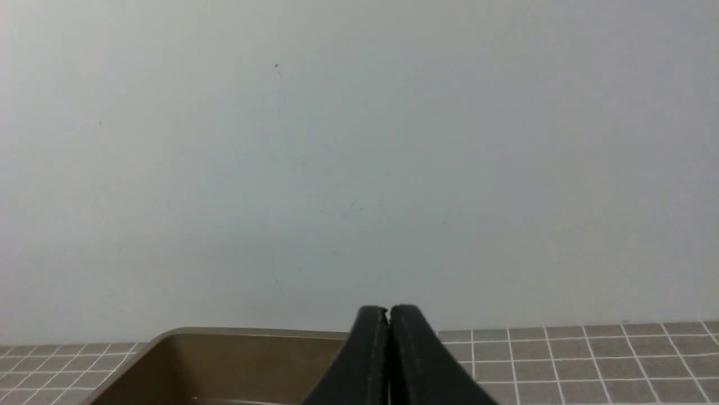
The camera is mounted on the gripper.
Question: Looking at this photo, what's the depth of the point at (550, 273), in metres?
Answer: I'd say 0.678 m.

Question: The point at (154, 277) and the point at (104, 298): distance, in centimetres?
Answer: It comes to 10.7 cm.

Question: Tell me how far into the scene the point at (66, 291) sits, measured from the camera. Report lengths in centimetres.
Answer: Approximately 83.0 cm.

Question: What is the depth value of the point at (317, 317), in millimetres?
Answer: That's 769 mm.

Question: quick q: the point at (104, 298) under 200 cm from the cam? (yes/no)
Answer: yes

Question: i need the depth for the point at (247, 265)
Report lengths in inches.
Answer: The depth is 29.7 in.

